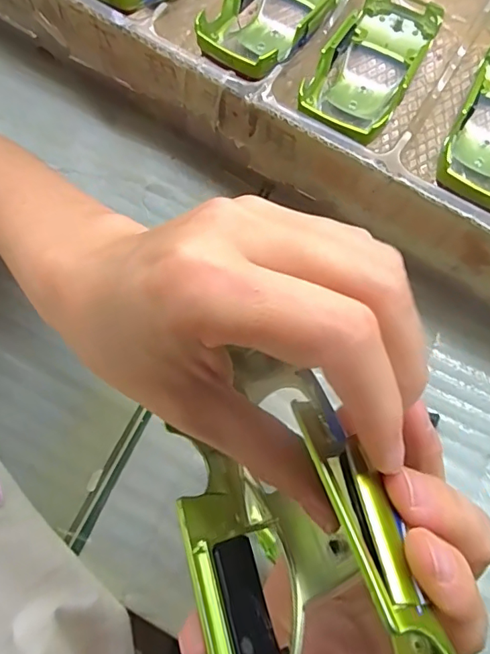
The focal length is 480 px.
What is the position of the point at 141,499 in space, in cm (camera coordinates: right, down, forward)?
(-6.1, 9.7, 31.6)

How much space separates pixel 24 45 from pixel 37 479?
0.325 metres

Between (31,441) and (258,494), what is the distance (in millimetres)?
203

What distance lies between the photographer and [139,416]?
0.322 meters

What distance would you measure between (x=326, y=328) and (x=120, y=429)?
246 mm

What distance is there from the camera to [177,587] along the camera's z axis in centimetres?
30.4

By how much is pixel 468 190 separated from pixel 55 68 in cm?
31.9

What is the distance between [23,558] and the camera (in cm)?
25.7

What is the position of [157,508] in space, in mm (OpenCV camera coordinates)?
(-51, 102, 315)

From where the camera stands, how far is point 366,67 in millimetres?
294

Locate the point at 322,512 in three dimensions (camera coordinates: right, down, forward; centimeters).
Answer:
(2.1, 4.5, 13.5)

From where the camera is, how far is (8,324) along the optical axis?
33.6 centimetres

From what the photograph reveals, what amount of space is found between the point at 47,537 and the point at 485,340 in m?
0.281

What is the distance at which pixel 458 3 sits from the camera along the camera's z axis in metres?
0.308

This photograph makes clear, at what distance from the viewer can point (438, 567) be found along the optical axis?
0.113 m

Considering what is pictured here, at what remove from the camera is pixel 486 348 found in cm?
31.9

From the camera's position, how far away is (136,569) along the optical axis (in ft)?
1.016

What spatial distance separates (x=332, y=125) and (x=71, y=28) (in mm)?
178
